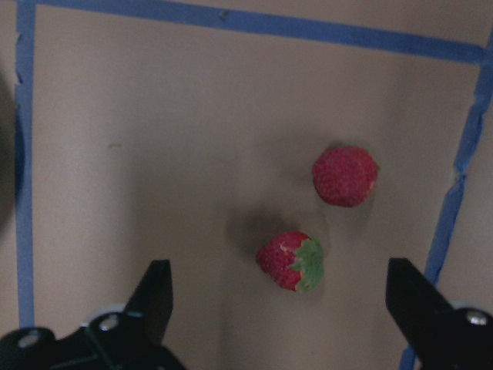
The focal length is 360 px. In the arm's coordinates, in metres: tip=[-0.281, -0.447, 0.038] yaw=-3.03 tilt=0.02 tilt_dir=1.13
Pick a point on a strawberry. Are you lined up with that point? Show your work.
Strawberry: pixel (291, 257)
Spot straight below the gripper: (277, 250)
Offset right in the image ≈ 0.007 m
Offset up in the image ≈ -0.002 m
Image right, in the arm's axes = (cos(yaw), sin(yaw)) = (cos(-3.03), sin(-3.03)) = (-0.994, -0.111)
Image up, in the arm's axes = (-sin(yaw), cos(yaw)) = (0.111, -0.994)
Move = offset right × image right + offset up × image up = 0.007 × (-0.994, -0.111) + (-0.002) × (0.111, -0.994) = (-0.007, 0.001) m
Goal = tip + move = (-0.281, -0.447) + (-0.007, 0.001) = (-0.288, -0.446) m
Distance to move = √((-0.007)² + 0.001²) = 0.007 m
Lined up (within 0.02 m)? 0.007 < 0.02, so yes
